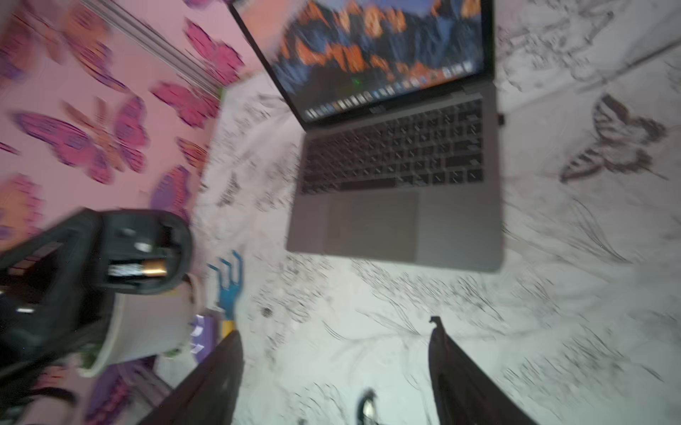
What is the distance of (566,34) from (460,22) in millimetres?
124

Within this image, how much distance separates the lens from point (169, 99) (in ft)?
2.12

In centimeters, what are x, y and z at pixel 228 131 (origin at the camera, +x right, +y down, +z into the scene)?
(-28.3, -19.2, 63.8)

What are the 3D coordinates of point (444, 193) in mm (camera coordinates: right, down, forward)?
(134, -16, 289)

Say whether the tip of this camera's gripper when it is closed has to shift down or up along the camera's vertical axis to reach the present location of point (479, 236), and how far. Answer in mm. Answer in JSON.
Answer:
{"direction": "up", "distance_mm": 22}

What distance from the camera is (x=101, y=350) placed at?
0.39 meters

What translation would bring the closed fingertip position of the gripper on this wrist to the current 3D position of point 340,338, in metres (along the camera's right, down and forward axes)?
(0.008, 0.115, 0.229)

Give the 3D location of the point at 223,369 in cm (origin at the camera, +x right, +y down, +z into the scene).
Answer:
(-3.7, 5.0, 7.9)

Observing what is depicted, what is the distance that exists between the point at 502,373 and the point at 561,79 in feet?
0.96

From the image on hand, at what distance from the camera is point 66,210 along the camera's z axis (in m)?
0.49

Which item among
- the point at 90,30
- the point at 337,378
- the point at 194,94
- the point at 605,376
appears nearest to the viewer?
the point at 605,376

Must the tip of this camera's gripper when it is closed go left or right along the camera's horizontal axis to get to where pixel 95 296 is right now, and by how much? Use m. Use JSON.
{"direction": "left", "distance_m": 0.177}

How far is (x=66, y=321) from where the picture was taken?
157mm

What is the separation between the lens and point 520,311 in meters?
0.23

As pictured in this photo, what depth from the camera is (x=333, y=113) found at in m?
0.40

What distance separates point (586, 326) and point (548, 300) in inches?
1.12

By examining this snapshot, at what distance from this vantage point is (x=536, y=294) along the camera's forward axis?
22.8 cm

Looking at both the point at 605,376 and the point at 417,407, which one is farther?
the point at 417,407

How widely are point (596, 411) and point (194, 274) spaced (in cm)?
64.8

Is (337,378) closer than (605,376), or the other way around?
(605,376)

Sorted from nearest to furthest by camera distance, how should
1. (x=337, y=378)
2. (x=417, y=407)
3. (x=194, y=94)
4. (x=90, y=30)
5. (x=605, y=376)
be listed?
1. (x=605, y=376)
2. (x=417, y=407)
3. (x=337, y=378)
4. (x=90, y=30)
5. (x=194, y=94)

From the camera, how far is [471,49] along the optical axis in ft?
0.90

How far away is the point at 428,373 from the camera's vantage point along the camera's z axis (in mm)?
260

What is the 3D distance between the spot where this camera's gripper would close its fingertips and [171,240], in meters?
0.15

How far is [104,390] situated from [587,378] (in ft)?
2.74

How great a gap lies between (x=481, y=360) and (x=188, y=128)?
80.2 cm

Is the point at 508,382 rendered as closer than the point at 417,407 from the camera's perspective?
Yes
